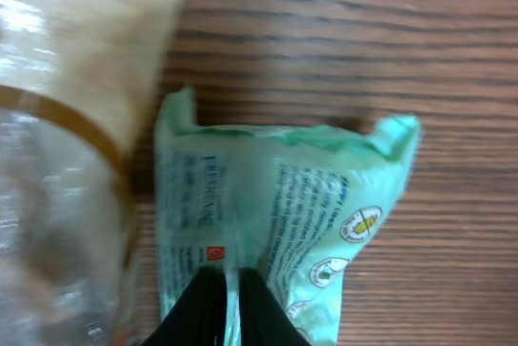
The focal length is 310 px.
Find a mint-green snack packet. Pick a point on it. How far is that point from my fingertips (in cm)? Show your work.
Where the fingertips would meet: at (226, 284), depth ≈ 9.5 cm
Mint-green snack packet: at (278, 195), depth ≈ 8.2 cm
Forward = object depth − fingertip depth = 8.2 − 9.5 = -1.3 cm
Right of the fingertips ≈ 1.4 cm
Down from the fingertips ≈ -2.8 cm
Total distance = √(forward² + right² + down²) = √((-1.3)² + 1.4² + (-2.8)²) = 3.4 cm
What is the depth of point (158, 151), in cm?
9.0
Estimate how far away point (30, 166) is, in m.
0.083
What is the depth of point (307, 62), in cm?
10.2
